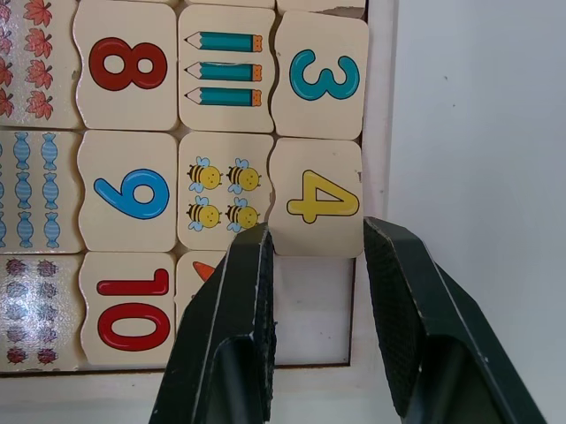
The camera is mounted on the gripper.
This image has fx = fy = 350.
Please report the distance between the lens and the spot at (76, 134). In cm, please. Tell me briefly. Somewhere near 10.0 cm.
Please report the distance between the lens and the spot at (201, 214). In cm, please. Tell me briefly. Somewhere near 10.5 cm.
Please report the distance between the lens and the spot at (169, 209). In cm, please. Tell me briefly. Somewhere near 10.5 cm.
Please report the distance between the lens and the spot at (172, 283). In cm, please. Tell me briefly. Somewhere near 10.7 cm.
Please report the distance between the lens and the spot at (442, 213). In cm, please. Tell me briefly. Somewhere near 11.8 cm.
